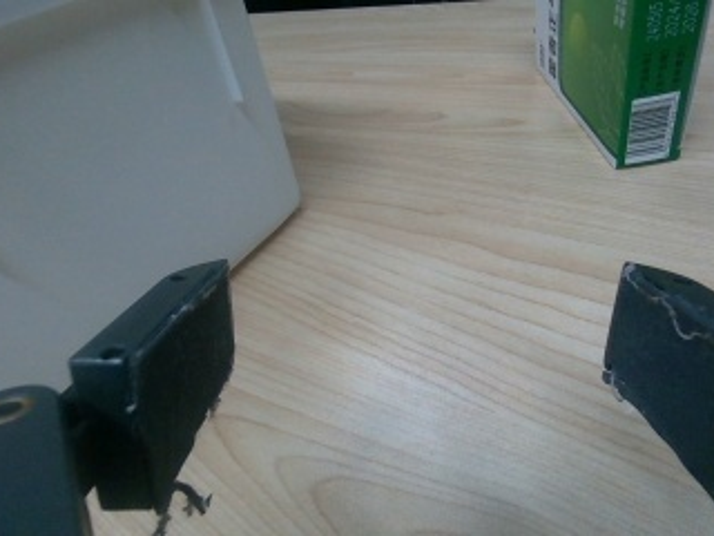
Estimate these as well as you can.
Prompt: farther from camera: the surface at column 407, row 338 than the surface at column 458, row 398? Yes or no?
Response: Yes.

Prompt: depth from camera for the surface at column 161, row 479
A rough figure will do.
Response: ~0.07 m.

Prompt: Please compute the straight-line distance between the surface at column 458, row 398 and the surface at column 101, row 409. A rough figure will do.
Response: ~0.11 m.

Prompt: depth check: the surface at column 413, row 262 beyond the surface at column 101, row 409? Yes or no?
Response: Yes.

